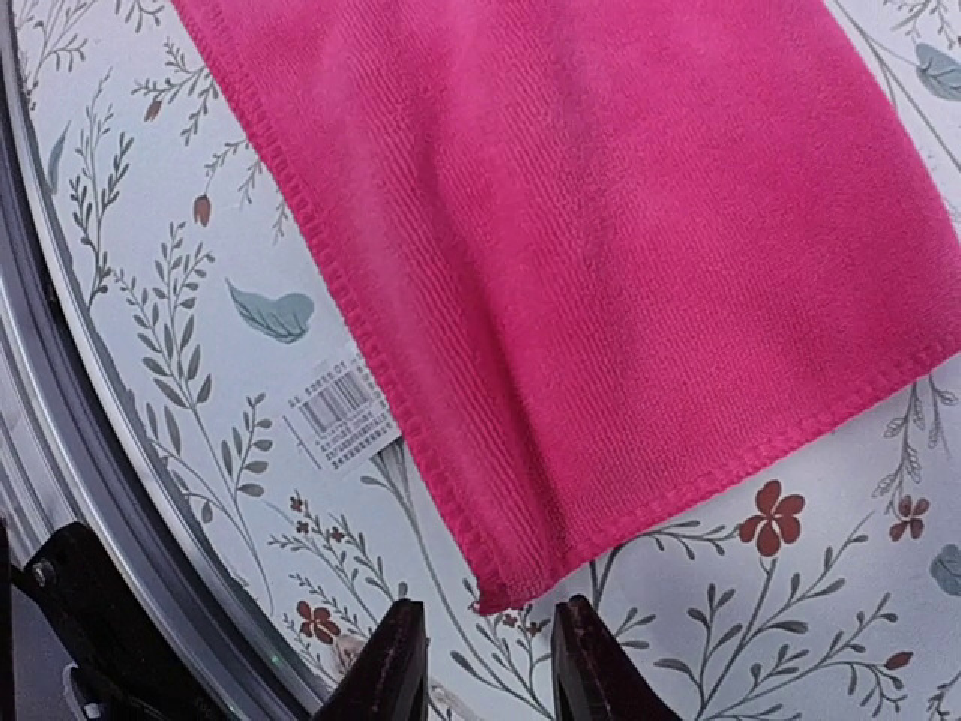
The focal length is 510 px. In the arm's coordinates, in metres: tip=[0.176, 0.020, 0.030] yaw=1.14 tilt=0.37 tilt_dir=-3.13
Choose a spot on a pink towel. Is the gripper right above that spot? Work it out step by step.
Pink towel: pixel (632, 241)
Spot straight below the gripper: (503, 572)
Gap right in the picture ≈ 0.028 m
Gap up in the picture ≈ 0.075 m
Picture right, in the arm's axes = (cos(yaw), sin(yaw)) = (cos(1.14), sin(1.14)) = (0.418, 0.909)
Picture up, in the arm's axes = (-sin(yaw), cos(yaw)) = (-0.909, 0.418)
Move = gap right × picture right + gap up × picture up = 0.028 × (0.418, 0.909) + 0.075 × (-0.909, 0.418) = (-0.056, 0.057) m
Target = tip + move = (0.176, 0.020) + (-0.056, 0.057) = (0.120, 0.077) m
Distance to move = √((-0.056)² + 0.057²) = 0.080 m
Lined up (within 0.02 m)? 0.080 ≥ 0.02, so no
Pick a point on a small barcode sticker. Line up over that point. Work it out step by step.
Small barcode sticker: pixel (338, 419)
Spot straight below the gripper: (503, 572)
Gap right in the picture ≈ -0.042 m
Gap up in the picture ≈ 0.035 m
Picture right, in the arm's axes = (cos(yaw), sin(yaw)) = (cos(1.14), sin(1.14)) = (0.418, 0.909)
Picture up, in the arm's axes = (-sin(yaw), cos(yaw)) = (-0.909, 0.418)
Move = gap right × picture right + gap up × picture up = -0.042 × (0.418, 0.909) + 0.035 × (-0.909, 0.418) = (-0.049, -0.024) m
Target = tip + move = (0.176, 0.020) + (-0.049, -0.024) = (0.127, -0.004) m
Distance to move = √((-0.049)² + (-0.024)²) = 0.055 m
Lined up before the move (within 0.02 m)? 0.055 ≥ 0.02, so no
